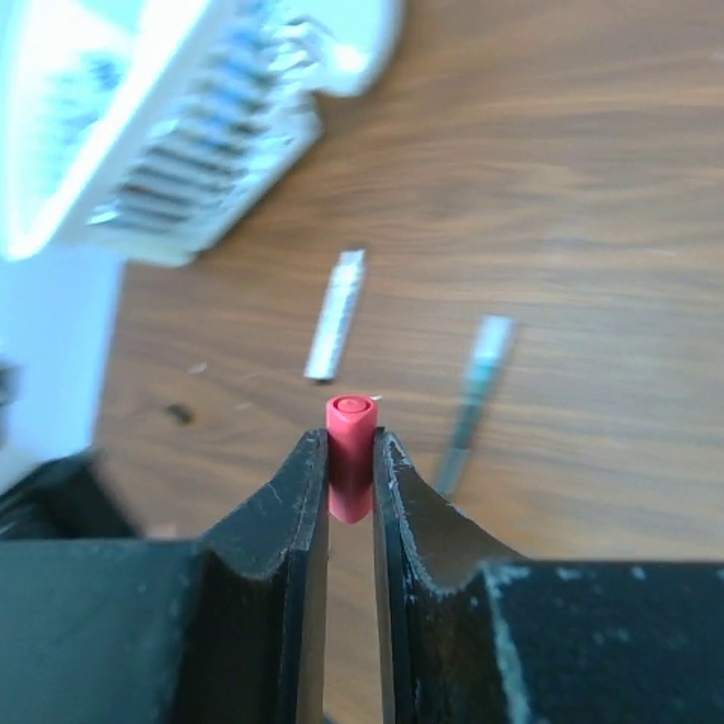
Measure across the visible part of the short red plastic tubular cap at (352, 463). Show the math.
Physical span ≈ 3.2 cm
Edge pixels: (352, 395), (352, 522)
Span in the image = 522 − 395 = 127 px
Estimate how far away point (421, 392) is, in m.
0.39
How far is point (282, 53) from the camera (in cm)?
40.7
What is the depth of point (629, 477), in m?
0.30
